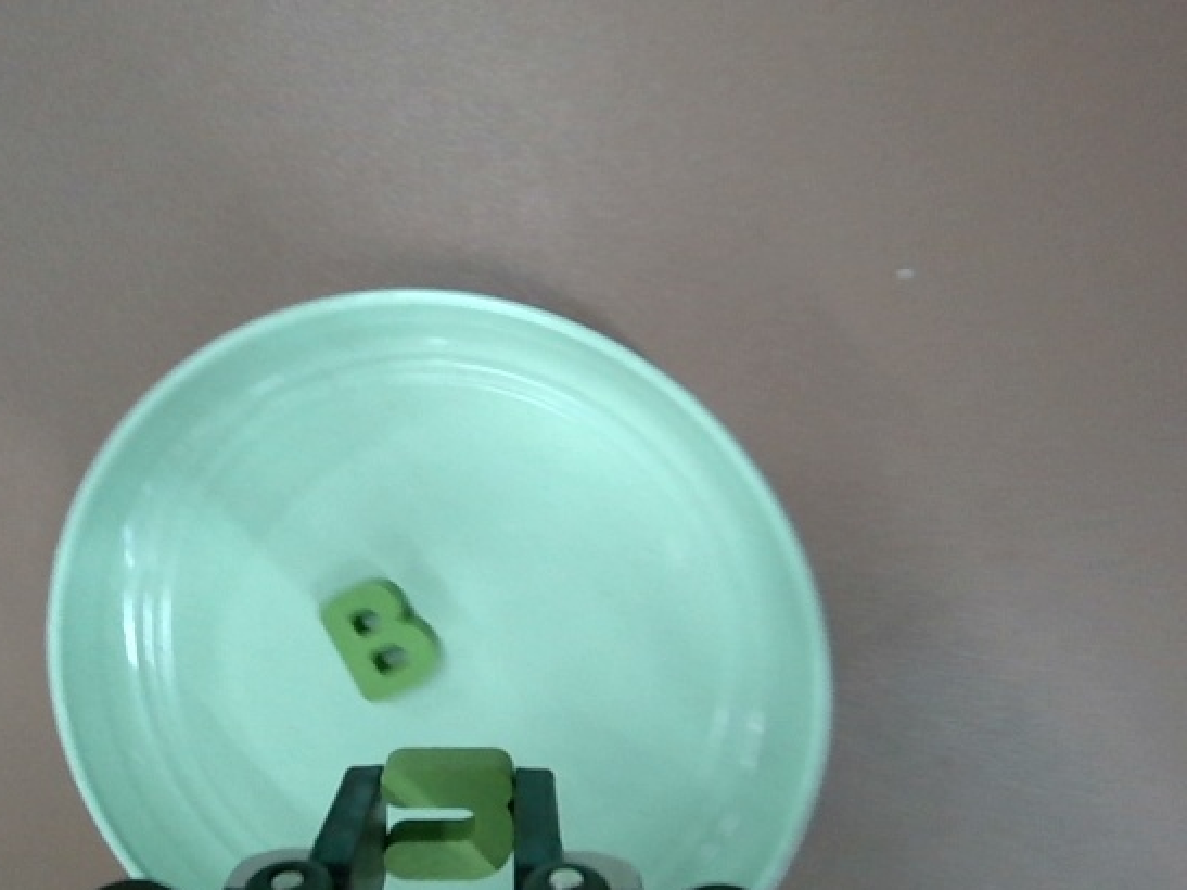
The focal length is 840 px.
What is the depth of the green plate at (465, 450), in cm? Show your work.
Physical span: about 19.1 cm
Edges: (50, 598), (817, 598)
Apparent span = 817 - 50 = 767 px
Distance = focal length * physical span / apparent span = 840 * 19.1 / 767 = 20.9 cm
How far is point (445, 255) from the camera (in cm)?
21.5
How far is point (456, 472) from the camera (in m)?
0.222
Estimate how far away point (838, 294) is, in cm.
20.6
